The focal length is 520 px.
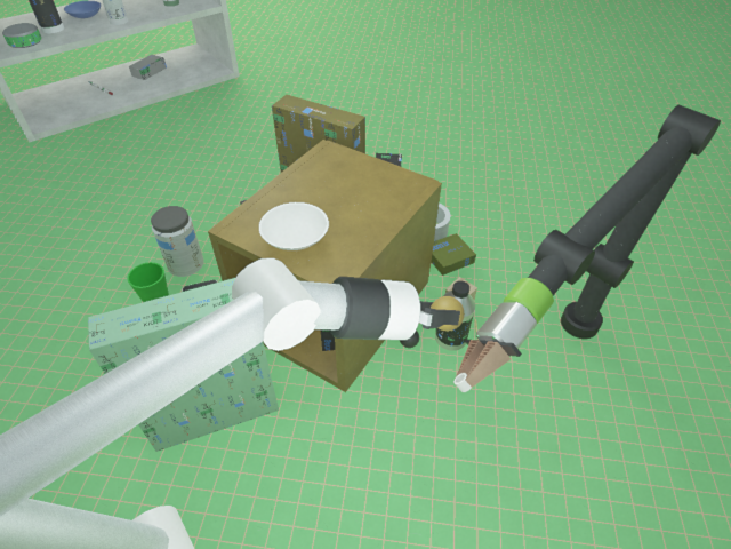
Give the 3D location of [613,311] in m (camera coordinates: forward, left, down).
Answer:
(1.063, -0.508, 0.076)

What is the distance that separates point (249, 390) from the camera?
2.732ft

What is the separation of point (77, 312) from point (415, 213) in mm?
717

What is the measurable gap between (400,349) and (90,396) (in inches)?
25.85

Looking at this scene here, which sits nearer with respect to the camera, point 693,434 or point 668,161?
point 668,161

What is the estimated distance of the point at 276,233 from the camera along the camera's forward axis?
0.83 meters

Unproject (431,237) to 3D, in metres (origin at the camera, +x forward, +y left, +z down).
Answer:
(1.003, -0.127, -0.072)

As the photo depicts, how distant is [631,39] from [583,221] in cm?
164.8

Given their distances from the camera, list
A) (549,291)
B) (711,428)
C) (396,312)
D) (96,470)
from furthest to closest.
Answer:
1. (711,428)
2. (96,470)
3. (549,291)
4. (396,312)

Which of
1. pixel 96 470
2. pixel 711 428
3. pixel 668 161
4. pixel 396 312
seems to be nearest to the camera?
pixel 396 312

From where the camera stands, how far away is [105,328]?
66.6 cm

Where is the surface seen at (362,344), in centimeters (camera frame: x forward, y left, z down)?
(90.7, 0.5, 12.3)

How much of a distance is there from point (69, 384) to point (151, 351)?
24.43 inches

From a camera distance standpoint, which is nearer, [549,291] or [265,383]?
[549,291]

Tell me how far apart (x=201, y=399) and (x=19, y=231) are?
759 mm

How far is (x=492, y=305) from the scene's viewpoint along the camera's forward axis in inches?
42.23

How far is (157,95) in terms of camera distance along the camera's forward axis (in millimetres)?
1633

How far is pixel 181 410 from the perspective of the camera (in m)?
0.80

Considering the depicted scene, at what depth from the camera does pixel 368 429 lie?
88.4 cm

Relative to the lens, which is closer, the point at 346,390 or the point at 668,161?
the point at 668,161

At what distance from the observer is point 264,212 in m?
0.87

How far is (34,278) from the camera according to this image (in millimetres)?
1120

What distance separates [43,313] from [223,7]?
1.07 metres
